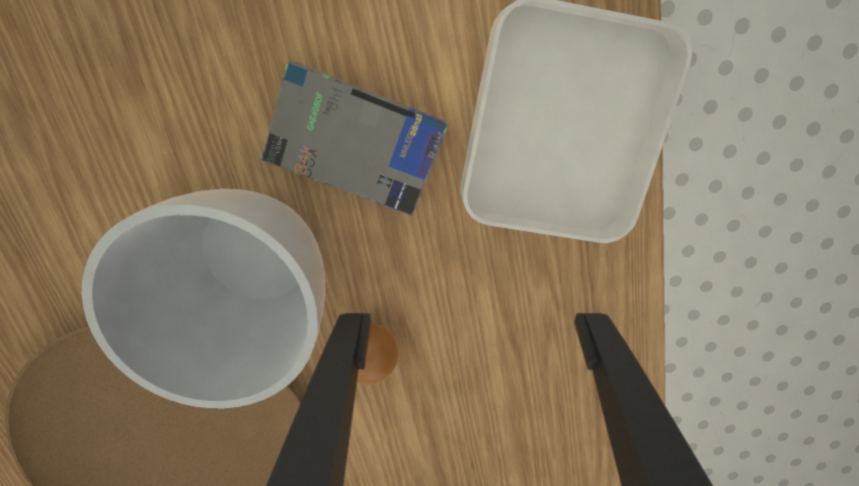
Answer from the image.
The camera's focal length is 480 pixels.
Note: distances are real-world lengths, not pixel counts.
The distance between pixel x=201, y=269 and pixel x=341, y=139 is 0.11 meters.
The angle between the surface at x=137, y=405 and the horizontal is 0 deg.
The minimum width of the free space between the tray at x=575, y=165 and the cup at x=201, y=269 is 0.07 meters.
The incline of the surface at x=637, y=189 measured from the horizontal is 89 deg.
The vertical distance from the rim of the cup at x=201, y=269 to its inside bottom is 0.07 meters.
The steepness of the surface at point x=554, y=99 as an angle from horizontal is 0 deg.
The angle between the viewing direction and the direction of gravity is 21 deg.
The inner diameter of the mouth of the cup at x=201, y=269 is 0.09 meters.
